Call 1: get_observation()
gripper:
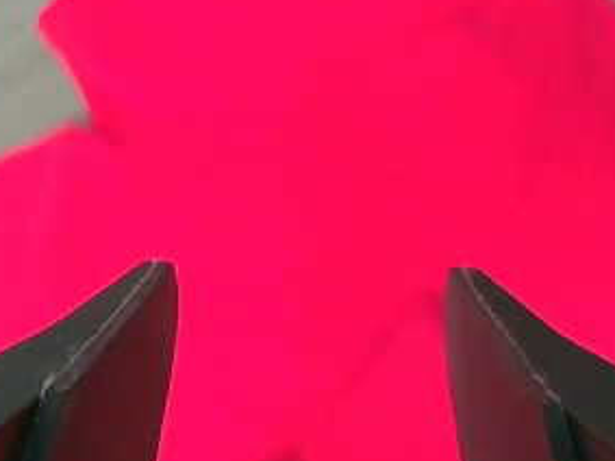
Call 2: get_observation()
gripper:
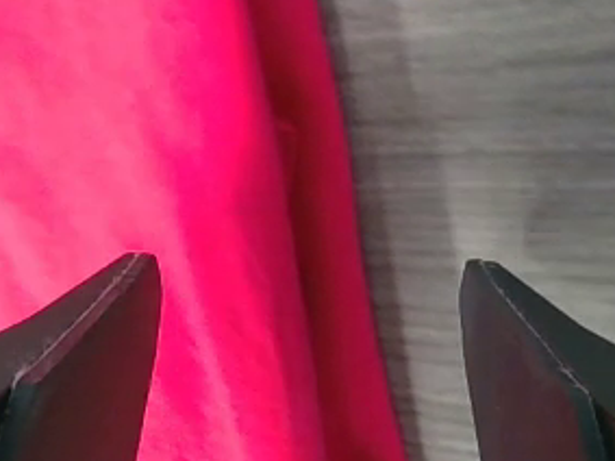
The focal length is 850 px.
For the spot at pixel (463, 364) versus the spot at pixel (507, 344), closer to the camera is the spot at pixel (507, 344).
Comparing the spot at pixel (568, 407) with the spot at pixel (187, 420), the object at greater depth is the spot at pixel (187, 420).
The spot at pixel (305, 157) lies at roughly 6.5 inches from the camera.
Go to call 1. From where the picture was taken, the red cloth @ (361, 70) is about 12.7 inches away.
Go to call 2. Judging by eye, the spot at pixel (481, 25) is 5.8 inches from the camera.
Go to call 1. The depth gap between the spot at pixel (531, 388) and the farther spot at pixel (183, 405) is 11.2 inches.
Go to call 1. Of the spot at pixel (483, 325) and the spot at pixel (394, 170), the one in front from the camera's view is the spot at pixel (483, 325).
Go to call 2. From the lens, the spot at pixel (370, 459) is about 7.1 inches away.
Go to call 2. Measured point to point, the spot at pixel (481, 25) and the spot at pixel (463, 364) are 2.7 inches apart.
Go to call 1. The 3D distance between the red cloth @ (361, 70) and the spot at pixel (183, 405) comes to 6.5 inches.
